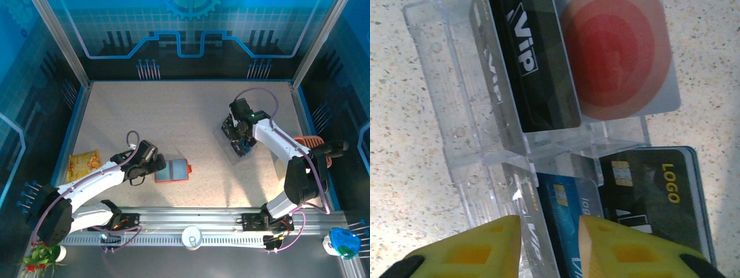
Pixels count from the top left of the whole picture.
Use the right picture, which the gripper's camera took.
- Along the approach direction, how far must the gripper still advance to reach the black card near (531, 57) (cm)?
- 5.0 centimetres.
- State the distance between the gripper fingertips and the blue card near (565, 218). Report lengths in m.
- 0.036 metres.
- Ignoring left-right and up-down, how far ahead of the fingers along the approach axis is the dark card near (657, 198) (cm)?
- 0.9 centimetres.
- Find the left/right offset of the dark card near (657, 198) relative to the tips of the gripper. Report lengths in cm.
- 4.1 centimetres right.
